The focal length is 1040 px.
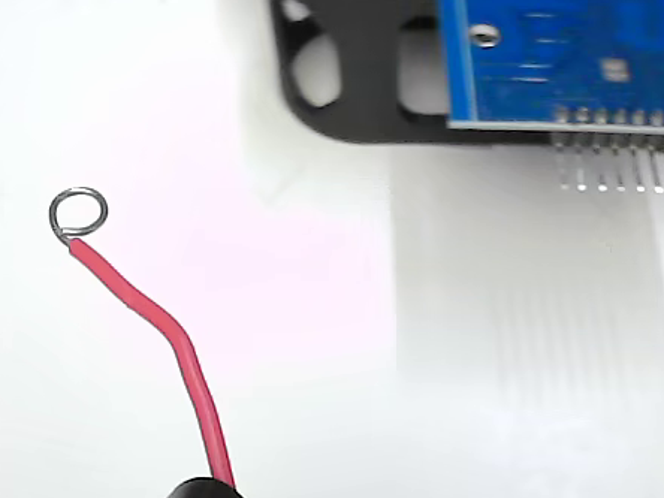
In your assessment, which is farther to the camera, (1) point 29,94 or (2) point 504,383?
(1) point 29,94

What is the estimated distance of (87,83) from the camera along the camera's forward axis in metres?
0.391

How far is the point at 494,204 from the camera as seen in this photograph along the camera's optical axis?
13.68 inches

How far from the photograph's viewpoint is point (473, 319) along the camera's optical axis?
325 millimetres

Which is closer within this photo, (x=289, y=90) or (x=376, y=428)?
(x=376, y=428)

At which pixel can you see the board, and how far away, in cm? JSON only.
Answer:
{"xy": [585, 12], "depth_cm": 28.8}

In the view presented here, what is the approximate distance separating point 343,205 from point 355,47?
2.24 inches

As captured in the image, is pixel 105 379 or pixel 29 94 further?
pixel 29 94

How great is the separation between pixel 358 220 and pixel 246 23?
0.106 m

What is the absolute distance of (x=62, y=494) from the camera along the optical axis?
30.1 cm

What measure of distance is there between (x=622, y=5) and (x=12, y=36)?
0.254m

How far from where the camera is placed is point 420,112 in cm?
36.9

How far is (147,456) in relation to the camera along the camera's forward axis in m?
0.306

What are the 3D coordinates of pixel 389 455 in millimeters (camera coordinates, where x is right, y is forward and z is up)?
(17, 302, -61)

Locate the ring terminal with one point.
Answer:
(80,211)

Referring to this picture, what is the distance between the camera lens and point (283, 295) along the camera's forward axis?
13.15 inches

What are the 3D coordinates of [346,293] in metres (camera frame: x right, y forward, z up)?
(0.005, 0.333, -0.014)

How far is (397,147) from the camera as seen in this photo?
1.191 feet

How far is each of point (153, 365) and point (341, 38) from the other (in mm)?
120

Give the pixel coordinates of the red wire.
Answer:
[174,329]
